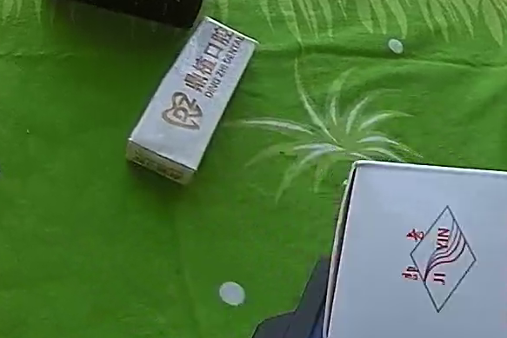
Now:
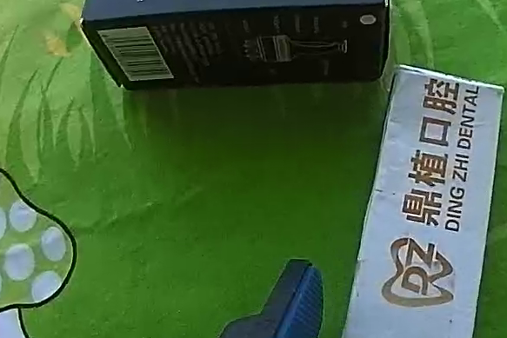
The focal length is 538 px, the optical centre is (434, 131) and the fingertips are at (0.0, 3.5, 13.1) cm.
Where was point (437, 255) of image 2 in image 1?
[196, 106]
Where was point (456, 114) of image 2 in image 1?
[227, 46]
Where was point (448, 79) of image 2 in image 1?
[228, 29]
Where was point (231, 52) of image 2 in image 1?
out of view
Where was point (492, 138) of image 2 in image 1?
[243, 63]
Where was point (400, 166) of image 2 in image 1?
[189, 60]
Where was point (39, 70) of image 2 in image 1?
out of view
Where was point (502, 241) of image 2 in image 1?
[235, 127]
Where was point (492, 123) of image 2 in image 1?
[245, 56]
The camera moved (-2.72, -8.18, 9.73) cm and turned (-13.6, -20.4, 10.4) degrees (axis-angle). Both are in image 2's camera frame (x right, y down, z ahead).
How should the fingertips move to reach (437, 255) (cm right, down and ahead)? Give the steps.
Match in image 1: (196, 106)
Lens distortion: large, but it mostly cancels out here
Without the rotation = (196, 106) rotated by (13.6, 20.4, -10.4) degrees = (386, 6)
Shift in y = 6 - 255 = -249 px
Pixels from centre = 6 - 131 = -125 px
Depth = (focal length * move down - pixels from centre * move ahead) / shift = (538 * (-8.18) - (-125) * 9.73) / (-249) = (-4400.84 - (-1216.25)) / (-249) = -3184.59 / (-249) = 12.8 cm
Right of the camera = (x - centre x) * depth / focal length = (437 - 434) * 12.8 / 538 = 0.1 cm
Down from the camera = (y - centre y) * depth / focal length = (255 - 131) * 12.8 / 538 = 3.0 cm
Offset = (right, down, depth) - fingertips = (0.1, 3.0, 12.8) - (0.0, 3.5, 13.1) = (0.1, -0.5, -0.3) cm
Between the fingers? yes
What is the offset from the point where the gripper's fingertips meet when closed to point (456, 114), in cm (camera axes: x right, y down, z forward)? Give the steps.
Match in image 1: (227, 46)
Lens distortion: large, but it mostly cancels out here
Without the rotation = (227, 46) rotated by (13.6, 20.4, -10.4) degrees = (399, -59)
Shift in y = -59 - 114 = -173 px
Pixels from centre = -59 - 131 = -190 px
Depth = (focal length * move down - pixels from centre * move ahead) / shift = (538 * (-8.18) - (-190) * 9.73) / (-173) = (-4400.84 - (-1848.7)) / (-173) = -2552.14 / (-173) = 14.8 cm
Right of the camera = (x - centre x) * depth / focal length = (456 - 434) * 14.8 / 538 = 0.6 cm
Down from the camera = (y - centre y) * depth / focal length = (114 - 131) * 14.8 / 538 = -0.5 cm
Offset = (right, down, depth) - fingertips = (0.6, -0.5, 14.8) - (0.0, 3.5, 13.1) = (0.6, -4.0, 1.7) cm
Between the fingers? no
